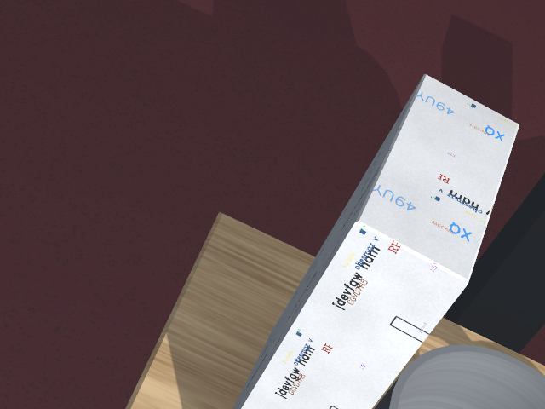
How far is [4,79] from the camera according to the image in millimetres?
1893

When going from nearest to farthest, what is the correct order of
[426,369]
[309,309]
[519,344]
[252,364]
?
[309,309]
[426,369]
[252,364]
[519,344]

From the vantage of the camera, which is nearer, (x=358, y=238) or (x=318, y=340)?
(x=358, y=238)

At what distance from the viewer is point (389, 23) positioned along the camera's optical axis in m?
2.405

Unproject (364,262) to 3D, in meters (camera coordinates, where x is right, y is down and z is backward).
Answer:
(0.029, 0.018, -0.344)

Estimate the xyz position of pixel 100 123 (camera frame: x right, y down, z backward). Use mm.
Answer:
(-297, -140, -1903)

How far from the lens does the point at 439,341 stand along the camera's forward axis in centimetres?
54.7

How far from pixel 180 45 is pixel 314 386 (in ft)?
5.819

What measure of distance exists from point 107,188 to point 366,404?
1460 millimetres

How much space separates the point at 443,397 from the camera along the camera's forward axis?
439 mm

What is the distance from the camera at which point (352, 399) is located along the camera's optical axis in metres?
0.386

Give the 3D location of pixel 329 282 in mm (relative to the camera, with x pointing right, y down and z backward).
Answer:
(18, 25, -354)

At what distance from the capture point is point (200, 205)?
185.6cm

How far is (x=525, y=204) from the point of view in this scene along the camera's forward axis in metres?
1.710

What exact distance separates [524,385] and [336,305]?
0.106 m

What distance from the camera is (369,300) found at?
0.353m

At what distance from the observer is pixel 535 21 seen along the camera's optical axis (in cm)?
261.9

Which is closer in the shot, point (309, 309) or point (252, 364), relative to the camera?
point (309, 309)

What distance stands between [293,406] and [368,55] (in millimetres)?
1948

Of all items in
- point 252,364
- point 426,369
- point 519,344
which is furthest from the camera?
point 519,344

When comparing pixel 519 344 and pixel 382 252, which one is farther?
pixel 519 344

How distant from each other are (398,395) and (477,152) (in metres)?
0.090

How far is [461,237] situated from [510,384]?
0.105 m
